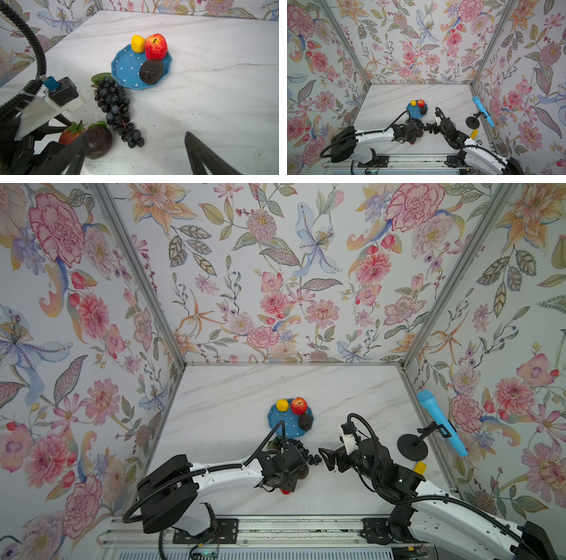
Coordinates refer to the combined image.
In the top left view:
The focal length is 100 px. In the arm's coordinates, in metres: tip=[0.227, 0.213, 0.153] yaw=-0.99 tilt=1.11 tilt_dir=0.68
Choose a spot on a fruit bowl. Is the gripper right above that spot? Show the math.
Fruit bowl: at (126, 66)
Spot straight below the gripper: (150, 151)
Gap right in the picture: about -0.061 m
Gap up in the picture: about 0.228 m
Picture right, in the arm's axes = (cos(yaw), sin(yaw)) = (cos(-0.99), sin(-0.99)) = (0.549, -0.836)
Picture up, in the arm's axes = (-sin(yaw), cos(yaw)) = (0.836, 0.549)
Move = gap right * picture right + gap up * picture up = -0.061 * (0.549, -0.836) + 0.228 * (0.836, 0.549) = (0.157, 0.176) m
Target = tip + move = (0.227, 0.213) + (0.157, 0.176) = (0.384, 0.389) m
Length of the move = sqrt(0.157^2 + 0.176^2) = 0.236 m
Lined up (within 0.02 m)? 0.236 >= 0.02, so no
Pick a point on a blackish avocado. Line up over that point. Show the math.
Blackish avocado: at (151, 72)
Spot straight below the gripper: (150, 151)
Gap right in the picture: about 0.020 m
Gap up in the picture: about 0.149 m
Picture right, in the arm's axes = (cos(yaw), sin(yaw)) = (cos(-0.99), sin(-0.99)) = (0.549, -0.836)
Picture up, in the arm's axes = (-sin(yaw), cos(yaw)) = (0.836, 0.549)
Move = gap right * picture right + gap up * picture up = 0.020 * (0.549, -0.836) + 0.149 * (0.836, 0.549) = (0.136, 0.065) m
Target = tip + move = (0.227, 0.213) + (0.136, 0.065) = (0.363, 0.278) m
Length of the move = sqrt(0.136^2 + 0.065^2) = 0.151 m
Lined up to begin with (within 0.02 m)? 0.151 >= 0.02, so no
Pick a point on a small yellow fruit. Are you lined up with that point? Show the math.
Small yellow fruit: at (137, 44)
Spot straight below the gripper: (150, 151)
Gap right in the picture: about -0.014 m
Gap up in the picture: about 0.269 m
Picture right, in the arm's axes = (cos(yaw), sin(yaw)) = (cos(-0.99), sin(-0.99)) = (0.549, -0.836)
Picture up, in the arm's axes = (-sin(yaw), cos(yaw)) = (0.836, 0.549)
Move = gap right * picture right + gap up * picture up = -0.014 * (0.549, -0.836) + 0.269 * (0.836, 0.549) = (0.217, 0.159) m
Target = tip + move = (0.227, 0.213) + (0.217, 0.159) = (0.444, 0.372) m
Length of the move = sqrt(0.217^2 + 0.159^2) = 0.269 m
Lined up (within 0.02 m)? 0.269 >= 0.02, so no
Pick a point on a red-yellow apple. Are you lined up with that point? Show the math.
Red-yellow apple: at (155, 47)
Spot straight below the gripper: (150, 151)
Gap right in the picture: about 0.040 m
Gap up in the picture: about 0.221 m
Picture right, in the arm's axes = (cos(yaw), sin(yaw)) = (cos(-0.99), sin(-0.99)) = (0.549, -0.836)
Picture up, in the arm's axes = (-sin(yaw), cos(yaw)) = (0.836, 0.549)
Move = gap right * picture right + gap up * picture up = 0.040 * (0.549, -0.836) + 0.221 * (0.836, 0.549) = (0.207, 0.088) m
Target = tip + move = (0.227, 0.213) + (0.207, 0.088) = (0.434, 0.301) m
Length of the move = sqrt(0.207^2 + 0.088^2) = 0.225 m
Lined up (within 0.02 m)? 0.225 >= 0.02, so no
